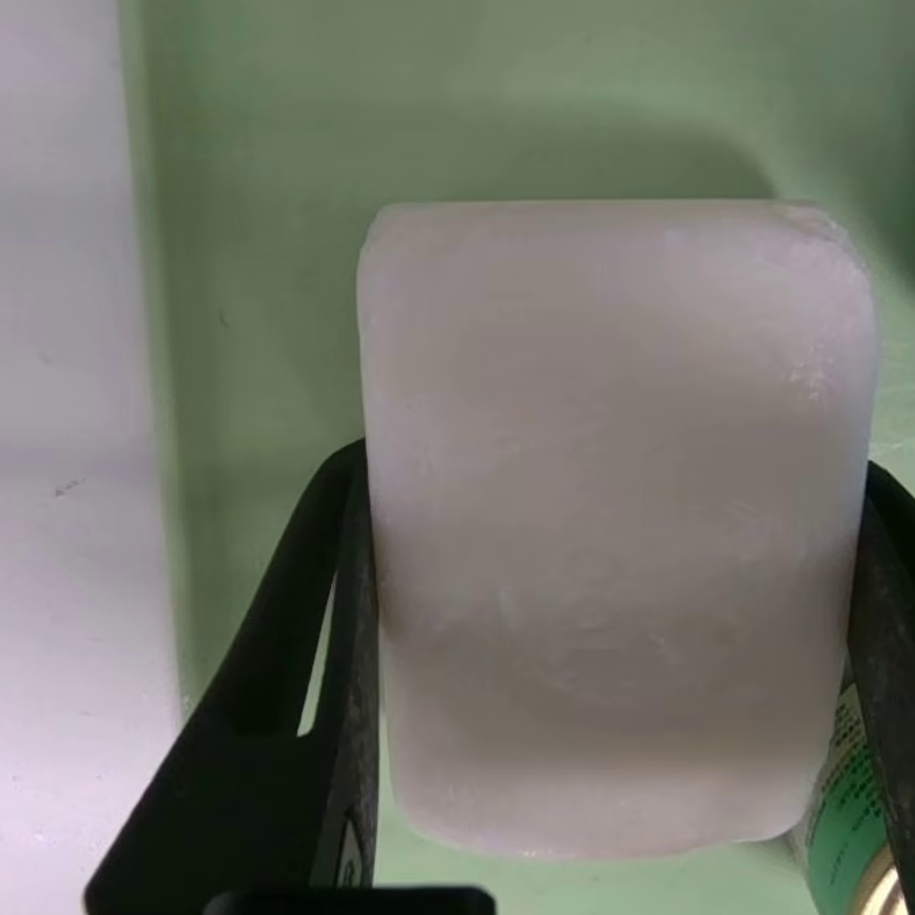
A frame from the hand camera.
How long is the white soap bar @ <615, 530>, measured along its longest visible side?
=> around 0.086 m
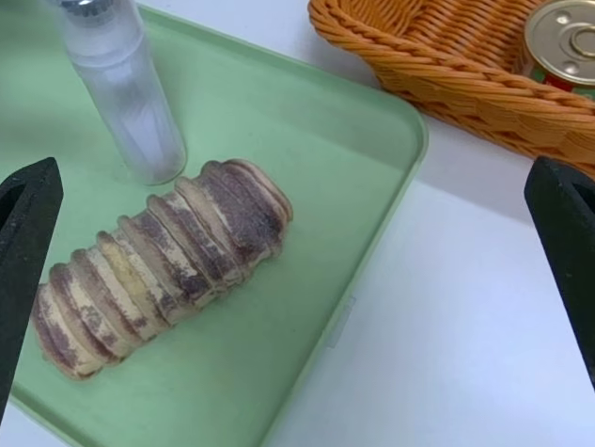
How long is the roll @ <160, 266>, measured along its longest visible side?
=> around 0.150 m
